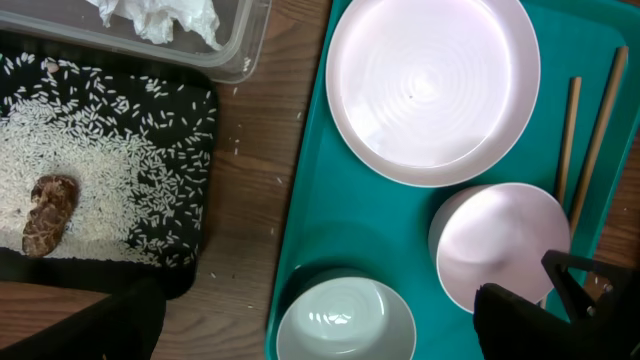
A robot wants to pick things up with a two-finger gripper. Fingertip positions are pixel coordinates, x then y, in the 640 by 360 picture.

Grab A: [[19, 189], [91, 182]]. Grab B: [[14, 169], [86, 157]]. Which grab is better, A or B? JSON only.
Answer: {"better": "A", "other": "misses"}

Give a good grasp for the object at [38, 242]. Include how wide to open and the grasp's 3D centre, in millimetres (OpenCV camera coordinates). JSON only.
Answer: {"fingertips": [[25, 209], [87, 217]], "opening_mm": 50, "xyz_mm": [-228, 28, 278]}

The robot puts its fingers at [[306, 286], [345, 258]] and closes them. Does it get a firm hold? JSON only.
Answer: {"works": false, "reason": "finger_hits_object"}

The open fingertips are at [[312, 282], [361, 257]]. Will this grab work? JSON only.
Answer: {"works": false, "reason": "finger_hits_object"}

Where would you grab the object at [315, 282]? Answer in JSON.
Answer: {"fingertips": [[321, 256], [329, 287]]}

